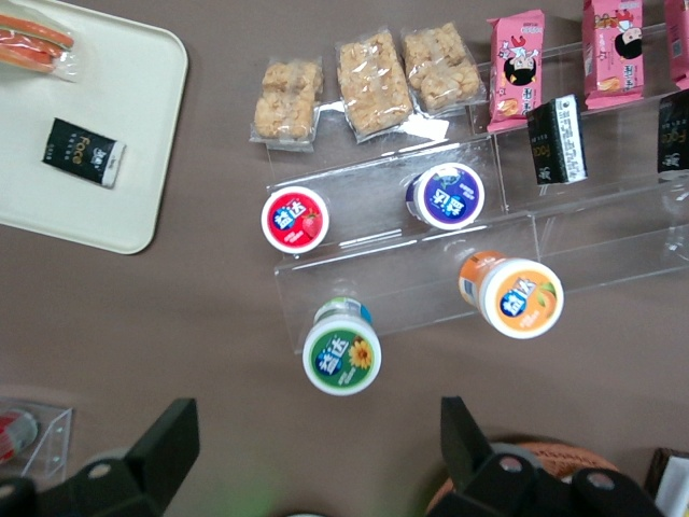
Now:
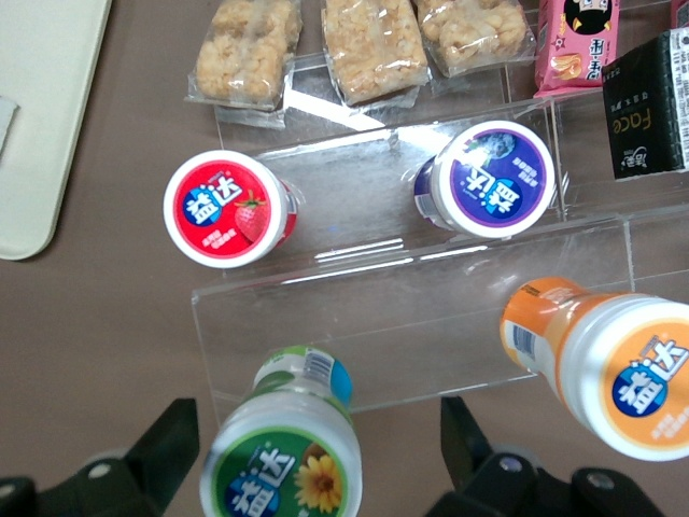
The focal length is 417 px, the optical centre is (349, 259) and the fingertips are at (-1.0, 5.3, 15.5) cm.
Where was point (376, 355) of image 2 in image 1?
[385, 302]
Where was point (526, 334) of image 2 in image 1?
[469, 283]
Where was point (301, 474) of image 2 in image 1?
[352, 350]
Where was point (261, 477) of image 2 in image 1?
[332, 352]
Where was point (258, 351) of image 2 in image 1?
[315, 303]
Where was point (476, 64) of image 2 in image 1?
[447, 106]
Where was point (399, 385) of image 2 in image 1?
[400, 319]
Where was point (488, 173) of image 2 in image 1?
[445, 193]
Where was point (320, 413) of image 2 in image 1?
[359, 323]
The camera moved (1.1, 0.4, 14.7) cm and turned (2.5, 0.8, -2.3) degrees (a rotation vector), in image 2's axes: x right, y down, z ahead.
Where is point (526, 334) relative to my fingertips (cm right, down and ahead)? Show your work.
Match in image 1: (469, 283)
Lens distortion: small
Corrected for the turn = (469, 283) rotated by (-2.5, -0.8, 2.3) degrees = (462, 306)
Disparity in x = 462 - 526 = -64 px
Pixels from centre = 462 - 349 = 113 px
Depth = (focal length × move right - pixels from centre × move ahead) / disparity = (417 × 1.1 - 113 × 14.7) / (-64) = (458.7 - 1661.1) / (-64) = -1202.4 / (-64) = 18.8 cm
Right of the camera = (x - centre x) × depth / focal length = (526 - 349) × 18.8 / 417 = 8.0 cm
Down from the camera = (y - centre y) × depth / focal length = (334 - 259) × 18.8 / 417 = 3.4 cm
Offset = (right, down, depth) - fingertips = (8.0, 3.4, 18.8) - (-1.0, 5.3, 15.5) = (9.0, -1.9, 3.3) cm
If I closed now, would that point be between the fingertips? no
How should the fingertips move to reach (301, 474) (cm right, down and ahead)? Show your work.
Match in image 1: (352, 350)
Lens distortion: small
Corrected for the turn = (352, 350) rotated by (-2.5, -0.8, 2.3) degrees = (342, 369)
Disparity in y = 369 - 474 = -105 px
Pixels from centre = 369 - 259 = 110 px
Depth = (focal length × move down - pixels from centre × move ahead) / disparity = (417 × 0.4 - 110 × 14.7) / (-105) = (166.8 - 1617) / (-105) = -1450.2 / (-105) = 13.8 cm
Right of the camera = (x - centre x) × depth / focal length = (301 - 349) × 13.8 / 417 = -1.6 cm
Down from the camera = (y - centre y) × depth / focal length = (474 - 259) × 13.8 / 417 = 7.1 cm
Offset = (right, down, depth) - fingertips = (-1.6, 7.1, 13.8) - (-1.0, 5.3, 15.5) = (-0.6, 1.8, -1.7) cm
If I closed now, would that point be between the fingertips? maybe
